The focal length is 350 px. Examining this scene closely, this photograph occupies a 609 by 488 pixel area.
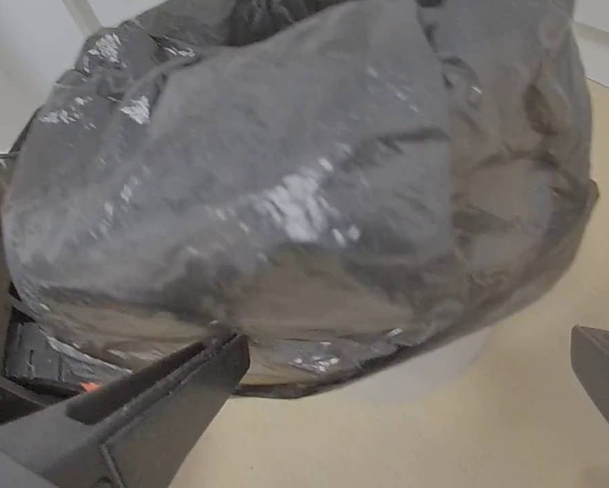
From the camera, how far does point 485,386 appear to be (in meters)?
0.23

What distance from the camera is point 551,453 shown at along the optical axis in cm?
18.5

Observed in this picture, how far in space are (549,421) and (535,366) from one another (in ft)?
0.13

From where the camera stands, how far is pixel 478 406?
0.739 feet

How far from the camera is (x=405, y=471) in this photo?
22.3 centimetres

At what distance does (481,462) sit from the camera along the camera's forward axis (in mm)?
204

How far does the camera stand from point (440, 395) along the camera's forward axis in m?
0.24

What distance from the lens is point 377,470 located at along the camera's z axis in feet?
0.76

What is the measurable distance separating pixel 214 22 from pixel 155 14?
3.6cm

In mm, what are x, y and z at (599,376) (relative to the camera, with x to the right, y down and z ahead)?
(70, 38, 69)

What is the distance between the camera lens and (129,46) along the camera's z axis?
162mm

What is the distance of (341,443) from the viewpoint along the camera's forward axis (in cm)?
25.3

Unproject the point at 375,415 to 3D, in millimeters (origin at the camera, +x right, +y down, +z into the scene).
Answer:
(46, 127, 254)

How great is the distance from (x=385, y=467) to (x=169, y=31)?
30.4cm

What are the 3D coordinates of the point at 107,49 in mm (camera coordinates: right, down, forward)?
(-107, -92, 161)
